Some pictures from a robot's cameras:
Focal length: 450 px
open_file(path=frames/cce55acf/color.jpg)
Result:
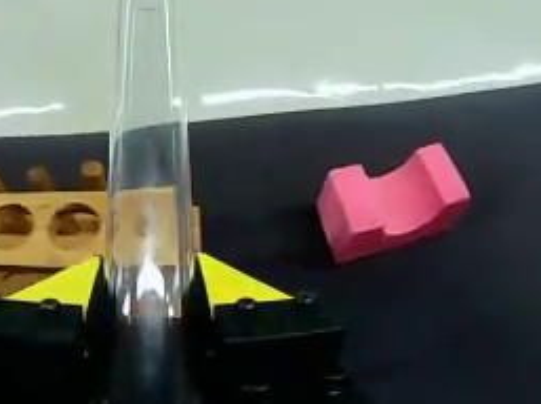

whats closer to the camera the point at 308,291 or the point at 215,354 point at 215,354
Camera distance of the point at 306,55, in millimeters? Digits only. 1572
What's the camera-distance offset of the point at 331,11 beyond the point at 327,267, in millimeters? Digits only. 1480
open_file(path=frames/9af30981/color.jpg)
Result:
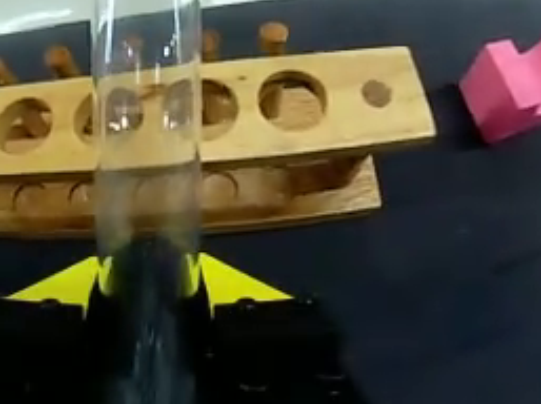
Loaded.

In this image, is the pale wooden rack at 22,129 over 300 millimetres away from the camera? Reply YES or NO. NO.
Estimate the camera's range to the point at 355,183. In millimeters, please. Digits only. 207
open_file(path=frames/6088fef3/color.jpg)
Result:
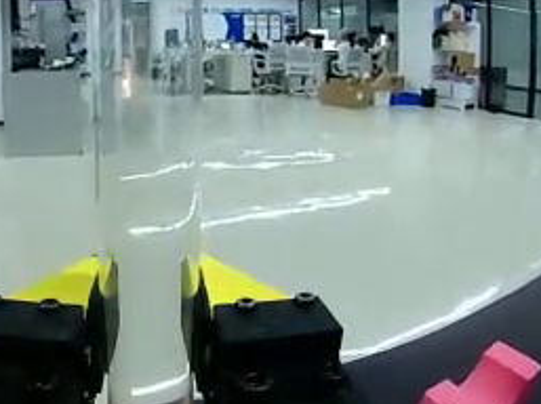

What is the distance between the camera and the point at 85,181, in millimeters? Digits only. 2953
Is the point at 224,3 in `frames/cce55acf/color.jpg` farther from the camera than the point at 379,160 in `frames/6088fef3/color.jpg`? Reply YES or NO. NO.
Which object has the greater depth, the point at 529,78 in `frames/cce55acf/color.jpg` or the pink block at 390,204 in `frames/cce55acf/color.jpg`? point at 529,78 in `frames/cce55acf/color.jpg`
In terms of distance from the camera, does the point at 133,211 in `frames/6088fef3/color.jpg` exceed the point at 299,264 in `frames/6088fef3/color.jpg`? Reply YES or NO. NO.
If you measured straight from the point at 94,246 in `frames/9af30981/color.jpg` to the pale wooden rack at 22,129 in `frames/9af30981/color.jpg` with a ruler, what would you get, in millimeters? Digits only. 77
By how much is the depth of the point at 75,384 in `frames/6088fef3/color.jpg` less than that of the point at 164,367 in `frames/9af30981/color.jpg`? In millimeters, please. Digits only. 23
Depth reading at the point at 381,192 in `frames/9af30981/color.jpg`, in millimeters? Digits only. 218
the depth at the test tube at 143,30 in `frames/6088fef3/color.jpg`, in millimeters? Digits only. 78
